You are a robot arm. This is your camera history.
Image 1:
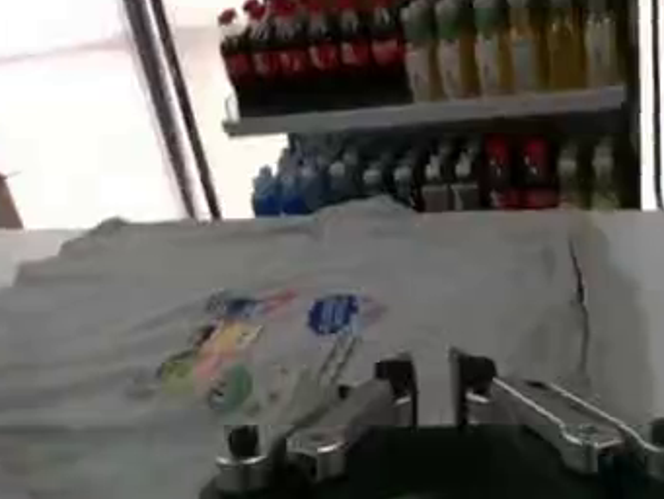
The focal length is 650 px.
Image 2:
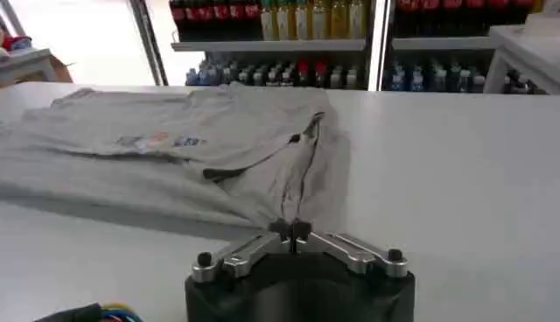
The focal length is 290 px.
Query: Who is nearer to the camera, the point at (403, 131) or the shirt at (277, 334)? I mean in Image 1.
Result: The shirt at (277, 334)
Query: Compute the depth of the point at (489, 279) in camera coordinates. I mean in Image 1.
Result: 18.5 in
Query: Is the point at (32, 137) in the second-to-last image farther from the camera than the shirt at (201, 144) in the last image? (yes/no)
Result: Yes
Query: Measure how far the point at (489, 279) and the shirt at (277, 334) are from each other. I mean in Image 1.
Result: 6.3 in
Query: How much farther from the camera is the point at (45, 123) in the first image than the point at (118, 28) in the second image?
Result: 20.9 in
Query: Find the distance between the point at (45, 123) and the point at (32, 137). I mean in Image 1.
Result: 4.2 in
